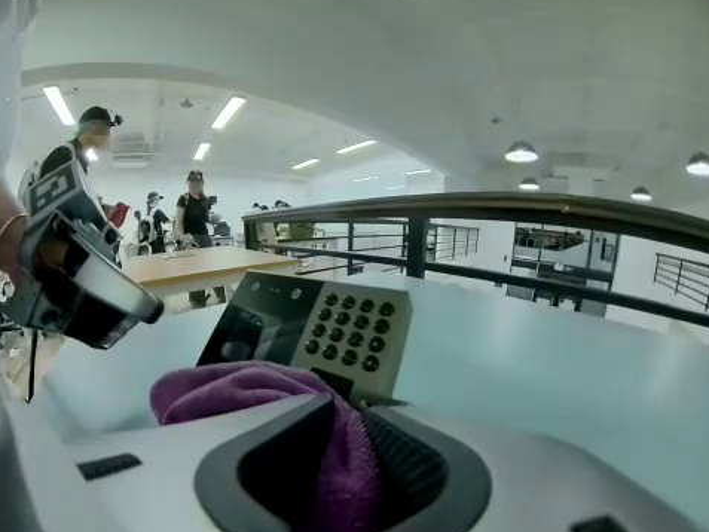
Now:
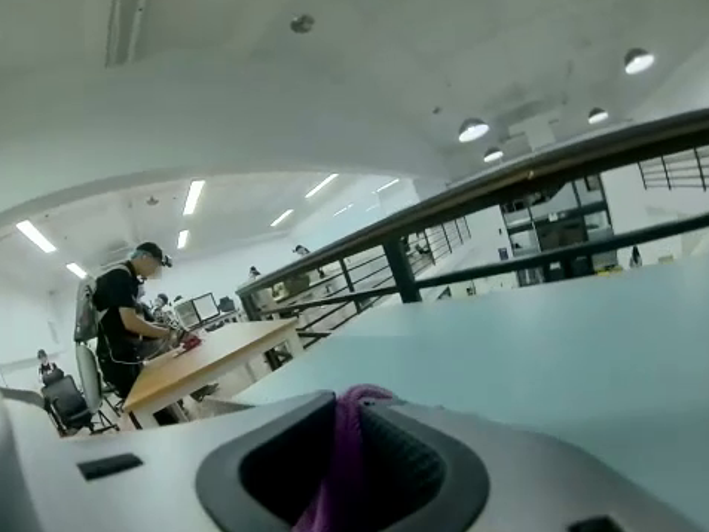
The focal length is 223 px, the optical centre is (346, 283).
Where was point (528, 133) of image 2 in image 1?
[571, 179]
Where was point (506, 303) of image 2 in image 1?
[503, 307]
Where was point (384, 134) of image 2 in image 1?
[436, 122]
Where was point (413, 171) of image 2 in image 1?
[449, 168]
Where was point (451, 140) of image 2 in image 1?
[496, 154]
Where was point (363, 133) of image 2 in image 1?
[417, 112]
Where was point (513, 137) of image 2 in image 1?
[555, 177]
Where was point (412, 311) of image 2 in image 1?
[416, 285]
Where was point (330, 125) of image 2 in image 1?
[389, 92]
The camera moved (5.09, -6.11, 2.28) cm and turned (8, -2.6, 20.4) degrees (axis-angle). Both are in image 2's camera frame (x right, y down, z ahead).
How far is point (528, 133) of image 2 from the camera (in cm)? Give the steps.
Same point in image 1: (571, 179)
Lens distortion: too large to triangulate
Depth by eye ≈ 370.3 cm
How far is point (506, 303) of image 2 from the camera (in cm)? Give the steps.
Same point in image 1: (503, 307)
Lens distortion: too large to triangulate
Depth by eye ≈ 38.9 cm
